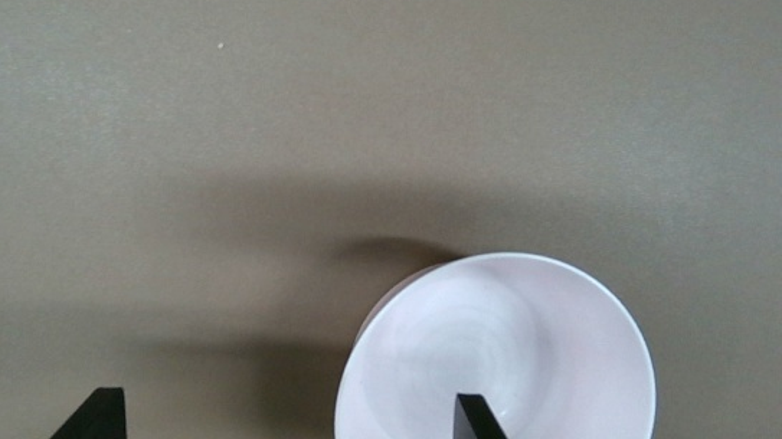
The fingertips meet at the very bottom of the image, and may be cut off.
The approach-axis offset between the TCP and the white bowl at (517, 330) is 0.08 m.
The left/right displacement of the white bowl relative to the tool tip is 0.09 m right.
